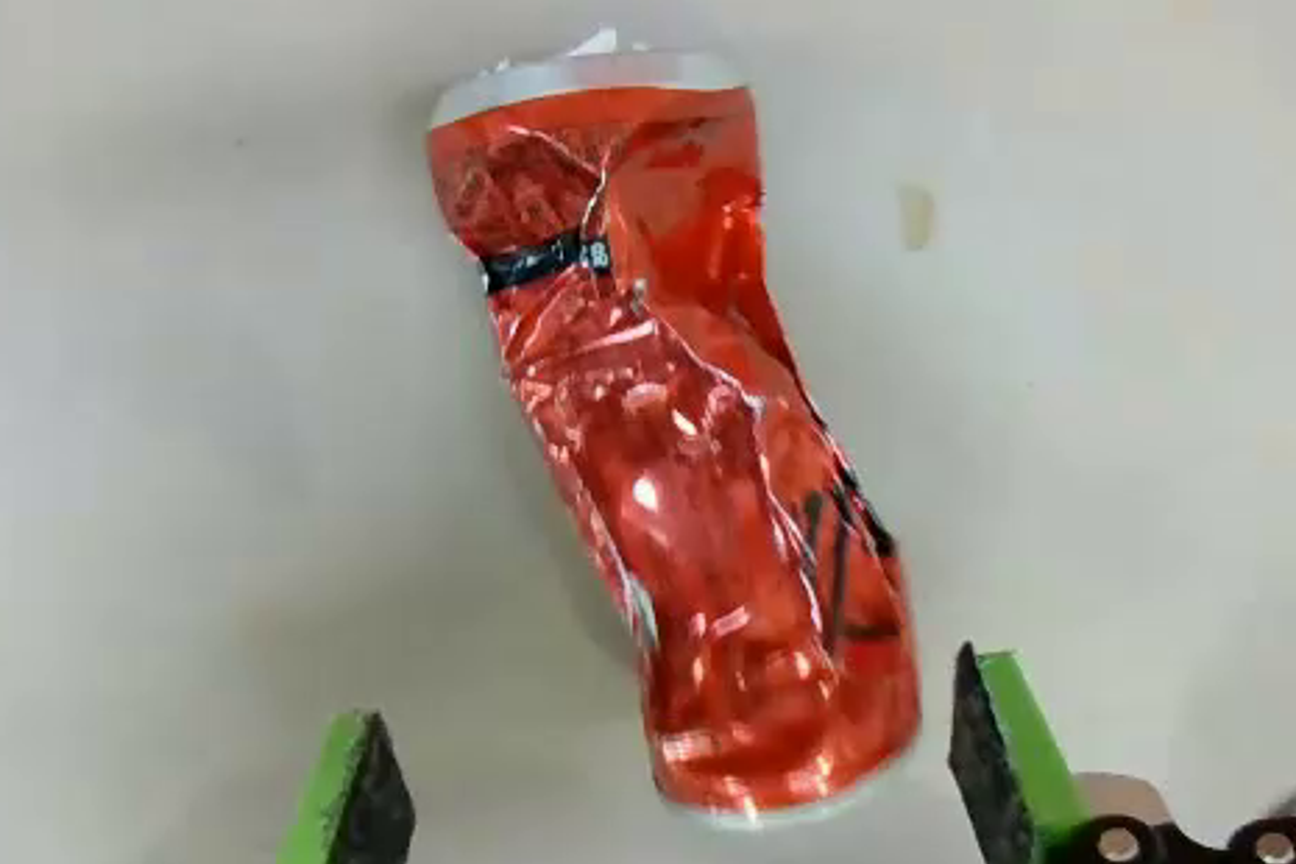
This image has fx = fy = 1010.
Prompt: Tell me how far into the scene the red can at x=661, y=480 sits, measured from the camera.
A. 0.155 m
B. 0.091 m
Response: A. 0.155 m

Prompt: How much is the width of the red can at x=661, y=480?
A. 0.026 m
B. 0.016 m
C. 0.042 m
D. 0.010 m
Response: C. 0.042 m

